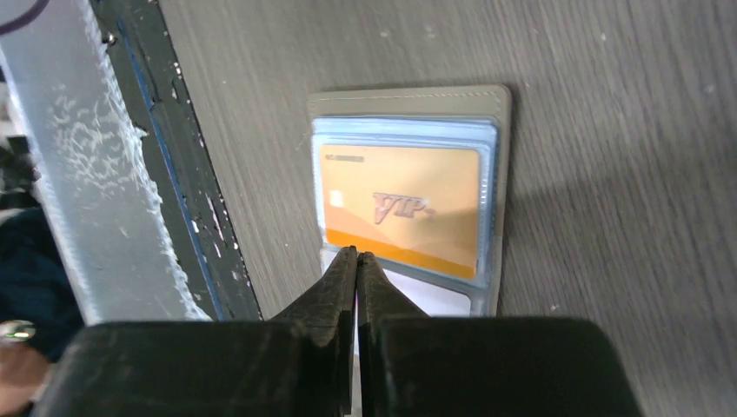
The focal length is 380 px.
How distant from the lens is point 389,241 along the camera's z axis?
180 millimetres

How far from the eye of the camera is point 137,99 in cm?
32.5

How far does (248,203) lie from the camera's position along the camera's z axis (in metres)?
0.27

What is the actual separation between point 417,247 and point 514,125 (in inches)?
2.57

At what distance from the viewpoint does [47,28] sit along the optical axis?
0.42 metres

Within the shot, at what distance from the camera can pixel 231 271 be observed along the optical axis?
30.5 centimetres

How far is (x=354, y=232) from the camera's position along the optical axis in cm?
19.4

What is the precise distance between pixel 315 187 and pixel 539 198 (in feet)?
0.36

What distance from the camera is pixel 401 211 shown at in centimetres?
17.1

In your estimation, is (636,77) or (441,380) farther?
(636,77)

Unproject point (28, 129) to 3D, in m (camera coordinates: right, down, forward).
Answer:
(-0.526, -0.132, 0.583)

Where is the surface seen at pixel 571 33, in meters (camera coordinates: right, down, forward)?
(0.070, -0.060, 0.125)

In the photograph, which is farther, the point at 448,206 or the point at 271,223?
the point at 271,223

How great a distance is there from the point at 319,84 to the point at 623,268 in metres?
0.16

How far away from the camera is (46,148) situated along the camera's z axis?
0.55 metres

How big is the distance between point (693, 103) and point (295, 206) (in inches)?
7.51

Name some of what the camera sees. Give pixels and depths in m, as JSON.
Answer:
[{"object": "orange card", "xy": [401, 209], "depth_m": 0.172}, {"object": "white card", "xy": [435, 301], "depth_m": 0.172}]

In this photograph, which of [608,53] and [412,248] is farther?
[412,248]
